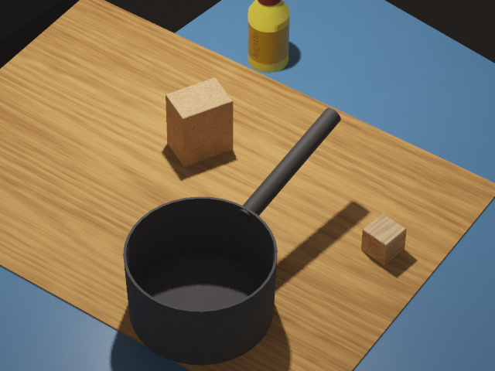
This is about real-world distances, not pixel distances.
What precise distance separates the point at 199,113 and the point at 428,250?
31.6cm

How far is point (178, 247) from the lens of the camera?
213.1 centimetres

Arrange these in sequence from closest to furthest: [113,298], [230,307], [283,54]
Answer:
1. [230,307]
2. [113,298]
3. [283,54]

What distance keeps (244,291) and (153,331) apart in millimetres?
138

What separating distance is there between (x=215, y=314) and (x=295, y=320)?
0.14 metres

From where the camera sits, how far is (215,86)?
2.23 meters

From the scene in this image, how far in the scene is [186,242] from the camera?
212.9 centimetres

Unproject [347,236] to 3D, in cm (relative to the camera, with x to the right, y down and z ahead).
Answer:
(11.8, 6.0, 217.1)

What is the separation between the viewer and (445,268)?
2139 millimetres

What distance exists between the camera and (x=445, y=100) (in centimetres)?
233.6

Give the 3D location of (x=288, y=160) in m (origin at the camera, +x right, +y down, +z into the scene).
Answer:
(0.046, -0.029, 2.104)

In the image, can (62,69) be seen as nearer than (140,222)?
No

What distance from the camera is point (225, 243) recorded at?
2.13 metres

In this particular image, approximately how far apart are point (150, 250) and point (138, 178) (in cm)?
15.6

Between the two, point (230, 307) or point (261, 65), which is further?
point (261, 65)

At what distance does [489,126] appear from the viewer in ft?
7.56

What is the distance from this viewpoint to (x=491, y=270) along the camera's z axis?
213.7 cm

